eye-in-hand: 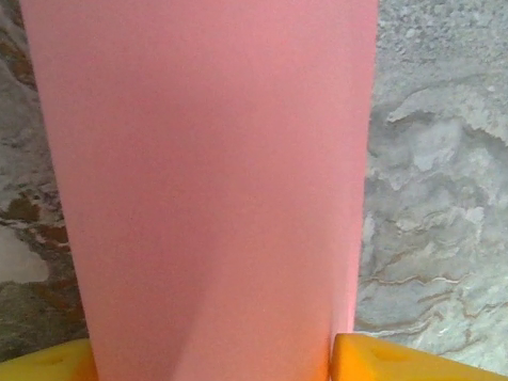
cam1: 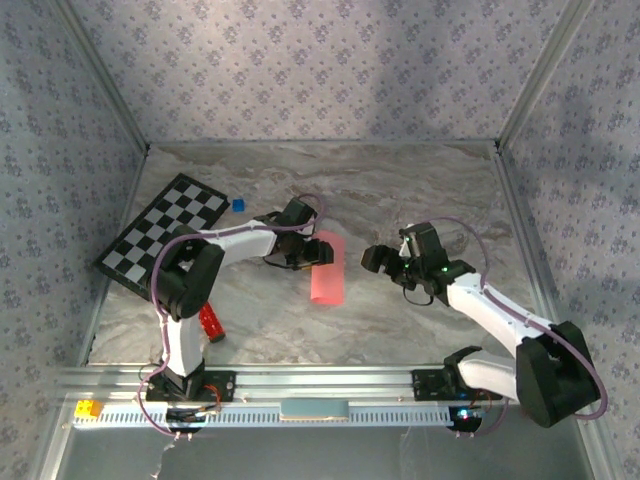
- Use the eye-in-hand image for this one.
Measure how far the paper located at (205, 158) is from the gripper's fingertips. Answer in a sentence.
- I'd put it at 5.0 cm.
